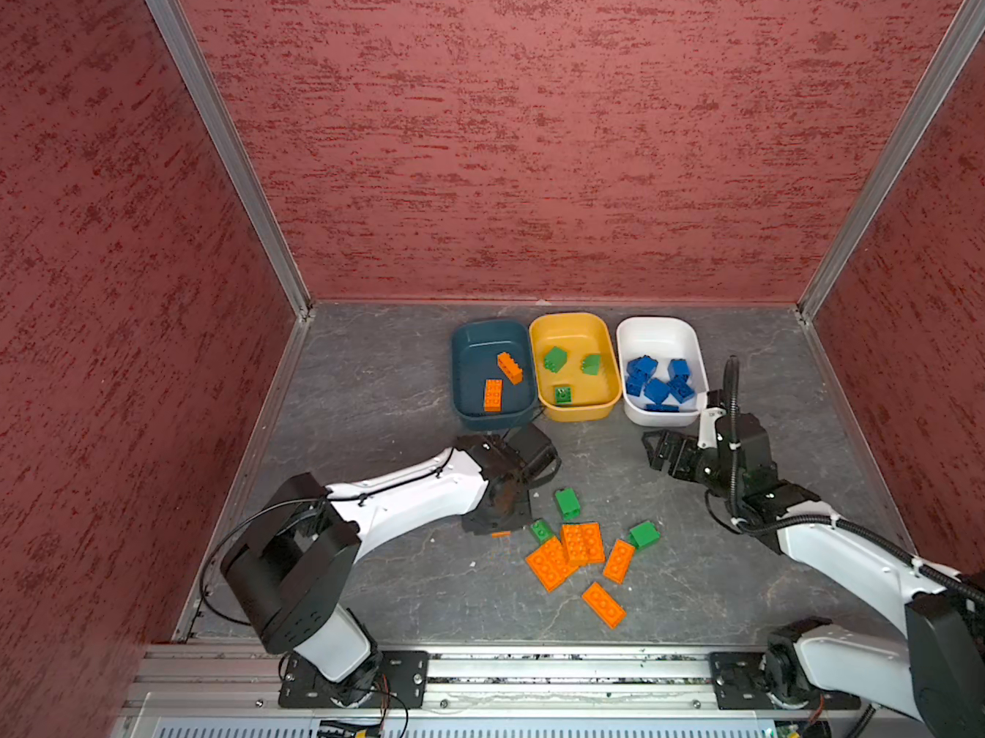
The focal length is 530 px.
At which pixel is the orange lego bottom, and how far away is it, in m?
(596, 596), 0.831 m
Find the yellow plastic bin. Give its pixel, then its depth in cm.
(578, 378), 111.0 cm
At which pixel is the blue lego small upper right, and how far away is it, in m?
(679, 369), 1.089 m
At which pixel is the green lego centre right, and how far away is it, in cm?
(569, 504), 90.5 cm
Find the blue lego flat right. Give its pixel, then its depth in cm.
(635, 378), 106.6 cm
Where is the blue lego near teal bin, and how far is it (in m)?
(657, 391), 1.070 m
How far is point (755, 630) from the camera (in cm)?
80.6
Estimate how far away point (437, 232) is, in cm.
111.5
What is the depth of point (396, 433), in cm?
102.6
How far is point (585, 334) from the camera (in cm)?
114.7
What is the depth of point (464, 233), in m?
1.112
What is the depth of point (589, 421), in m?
1.039
